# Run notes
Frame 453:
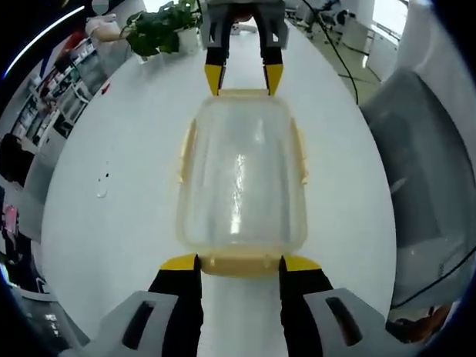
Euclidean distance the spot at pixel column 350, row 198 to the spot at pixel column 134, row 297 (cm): 27.8
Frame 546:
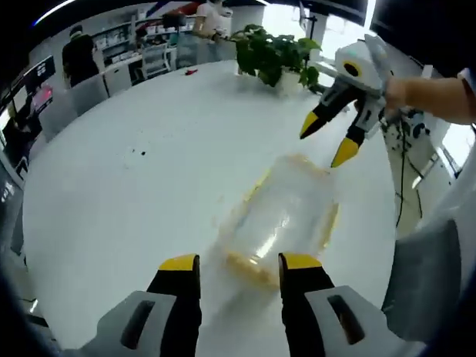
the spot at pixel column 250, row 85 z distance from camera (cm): 64.5
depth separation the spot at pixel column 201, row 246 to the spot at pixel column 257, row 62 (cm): 27.7
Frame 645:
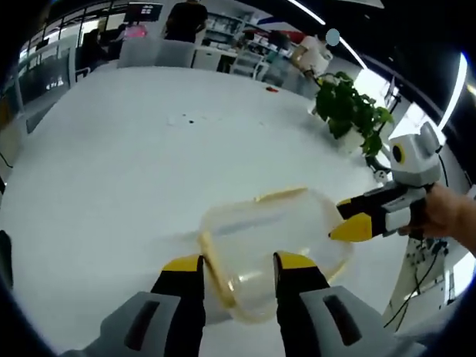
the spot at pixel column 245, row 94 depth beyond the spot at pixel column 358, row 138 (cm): 13.8
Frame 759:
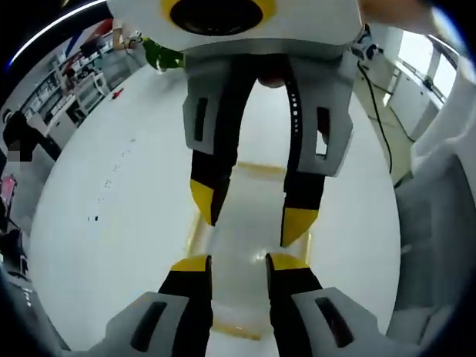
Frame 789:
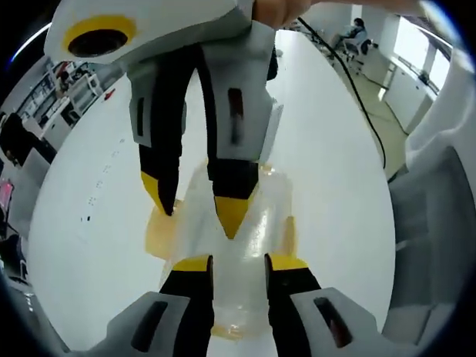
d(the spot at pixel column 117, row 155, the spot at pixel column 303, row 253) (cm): 42.6
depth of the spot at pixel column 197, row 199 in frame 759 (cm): 11.8
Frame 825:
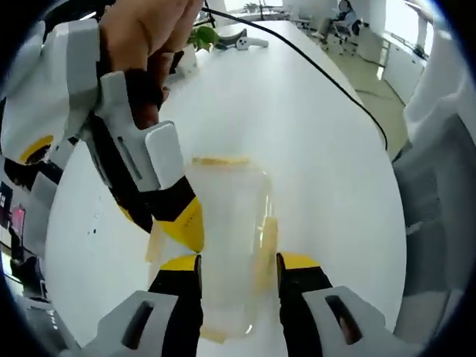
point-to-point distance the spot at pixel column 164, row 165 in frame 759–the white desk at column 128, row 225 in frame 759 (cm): 13.4
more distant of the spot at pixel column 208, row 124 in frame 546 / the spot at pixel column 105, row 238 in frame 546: spot at pixel column 208, row 124 in frame 546
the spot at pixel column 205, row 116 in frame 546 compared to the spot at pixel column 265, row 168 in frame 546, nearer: spot at pixel column 265, row 168 in frame 546
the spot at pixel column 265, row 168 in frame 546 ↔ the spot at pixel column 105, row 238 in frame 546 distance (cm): 33.3
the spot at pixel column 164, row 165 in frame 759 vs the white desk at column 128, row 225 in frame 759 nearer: white desk at column 128, row 225 in frame 759
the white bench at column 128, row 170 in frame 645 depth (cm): 21.5
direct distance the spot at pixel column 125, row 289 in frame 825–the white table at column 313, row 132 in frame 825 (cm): 43.3
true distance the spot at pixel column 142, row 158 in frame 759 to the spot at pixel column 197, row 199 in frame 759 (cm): 26.4
